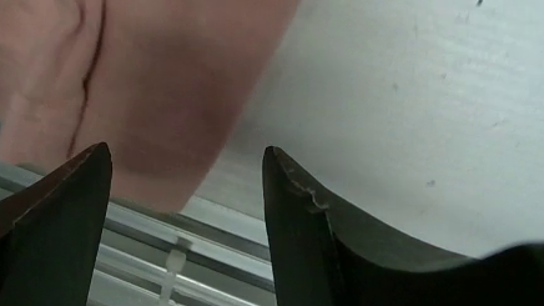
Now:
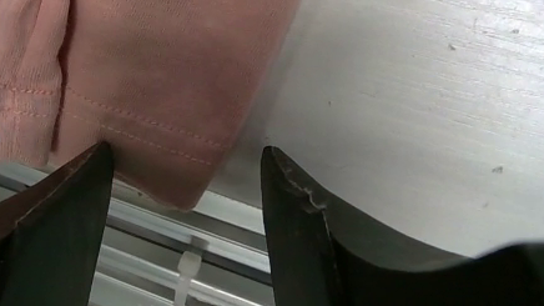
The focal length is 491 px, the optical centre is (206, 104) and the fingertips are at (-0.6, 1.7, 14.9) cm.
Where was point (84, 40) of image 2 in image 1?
[105, 68]
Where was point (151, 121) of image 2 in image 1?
[154, 135]
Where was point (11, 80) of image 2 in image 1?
[44, 96]
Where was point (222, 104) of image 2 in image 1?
[213, 124]
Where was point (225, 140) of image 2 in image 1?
[213, 153]
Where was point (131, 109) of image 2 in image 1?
[138, 125]
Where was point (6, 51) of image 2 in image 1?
[44, 73]
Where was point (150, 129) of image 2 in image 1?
[152, 142]
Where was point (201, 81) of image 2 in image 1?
[197, 105]
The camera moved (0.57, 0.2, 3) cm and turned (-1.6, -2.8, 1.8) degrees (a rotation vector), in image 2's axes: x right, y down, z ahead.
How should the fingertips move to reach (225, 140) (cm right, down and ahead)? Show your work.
Match in image 1: (213, 153)
Lens distortion: small
Corrected for the turn = (213, 153) rotated by (1.6, 2.8, -1.8) degrees = (238, 139)
Parallax in x = 238 - 225 = 13 px
Pixels from centre = 238 - 206 = 32 px
Depth = (focal length * move right - pixels from centre * move ahead) / parallax = (491 * 0.57 - 32 * 3) / 13 = (279.87 - 96) / 13 = 183.87 / 13 = 14.1 cm
Right of the camera = (x - centre x) * depth / focal length = (225 - 206) * 14.1 / 491 = 0.5 cm
Down from the camera = (y - centre y) * depth / focal length = (140 - 104) * 14.1 / 491 = 1.0 cm
From the fingertips = (right, down, depth) - fingertips = (0.5, 1.0, 14.1) - (-0.6, 1.7, 14.9) = (1.1, -0.7, -0.8) cm
Between the fingers? yes
